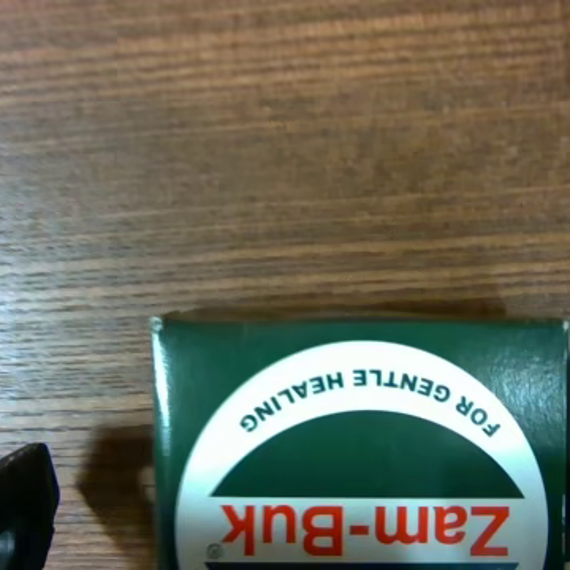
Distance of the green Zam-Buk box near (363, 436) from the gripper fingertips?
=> Around 2.1 centimetres to the green Zam-Buk box near (363, 436).
